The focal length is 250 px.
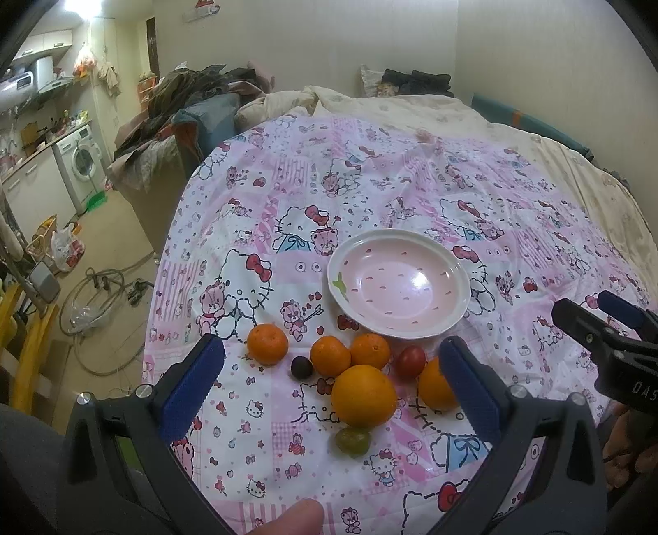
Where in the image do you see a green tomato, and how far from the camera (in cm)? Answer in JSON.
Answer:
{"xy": [353, 441], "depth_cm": 18.0}

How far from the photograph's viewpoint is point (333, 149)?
603mm

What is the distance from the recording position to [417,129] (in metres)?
0.842

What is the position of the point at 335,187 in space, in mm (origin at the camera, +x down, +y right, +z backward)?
(-166, 11, -531)

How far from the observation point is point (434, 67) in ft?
4.211

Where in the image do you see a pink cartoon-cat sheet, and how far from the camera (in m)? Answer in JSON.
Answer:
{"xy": [411, 185], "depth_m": 0.519}

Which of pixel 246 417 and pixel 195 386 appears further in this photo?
pixel 246 417

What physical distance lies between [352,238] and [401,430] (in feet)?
0.898

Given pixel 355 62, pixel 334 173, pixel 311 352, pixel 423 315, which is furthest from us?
pixel 355 62

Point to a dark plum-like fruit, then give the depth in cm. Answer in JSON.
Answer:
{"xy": [301, 367], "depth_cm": 24.5}

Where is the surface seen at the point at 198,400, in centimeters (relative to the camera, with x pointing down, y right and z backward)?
(5.1, -5.0, -7.6)

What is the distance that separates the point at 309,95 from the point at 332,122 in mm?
339

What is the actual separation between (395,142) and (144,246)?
1.325 m

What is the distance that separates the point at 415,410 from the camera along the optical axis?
0.219m

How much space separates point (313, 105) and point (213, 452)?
1.113 meters

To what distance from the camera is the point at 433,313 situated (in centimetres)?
30.9

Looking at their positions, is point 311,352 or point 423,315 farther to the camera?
point 423,315

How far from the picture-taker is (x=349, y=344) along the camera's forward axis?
278 millimetres

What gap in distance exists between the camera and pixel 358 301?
0.327 meters

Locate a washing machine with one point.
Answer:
(82,161)

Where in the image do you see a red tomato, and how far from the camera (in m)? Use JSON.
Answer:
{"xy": [412, 361], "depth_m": 0.246}

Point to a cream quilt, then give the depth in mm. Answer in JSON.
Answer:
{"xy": [411, 107], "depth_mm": 1115}

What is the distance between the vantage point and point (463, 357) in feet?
0.274
